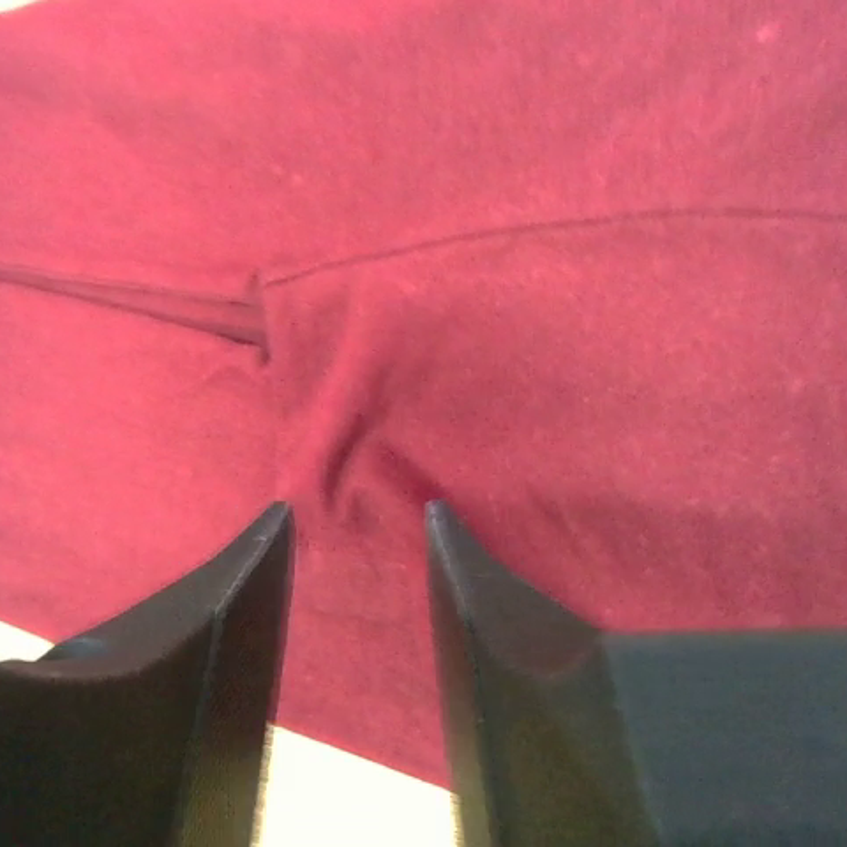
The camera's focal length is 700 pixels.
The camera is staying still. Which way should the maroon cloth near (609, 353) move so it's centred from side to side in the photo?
Left

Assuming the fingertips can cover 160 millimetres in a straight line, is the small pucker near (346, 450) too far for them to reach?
No

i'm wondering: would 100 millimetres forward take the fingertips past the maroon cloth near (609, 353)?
Yes

